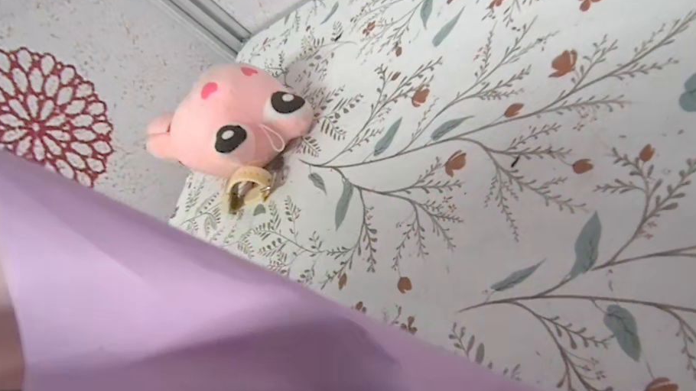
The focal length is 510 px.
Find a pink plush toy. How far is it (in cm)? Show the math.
Pixel: (237, 119)
Edge pixels: (200, 171), (265, 71)
Span in pixels = √((265 - 200)² + (171 - 71)²) = 119 px
Actual span ≈ 9.9 cm
Distance from the camera = focal length · actual span / span in pixels = 510 · 9.9 / 119 = 42.4 cm
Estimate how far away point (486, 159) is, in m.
0.288
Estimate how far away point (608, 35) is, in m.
0.259
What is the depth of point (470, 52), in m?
0.334
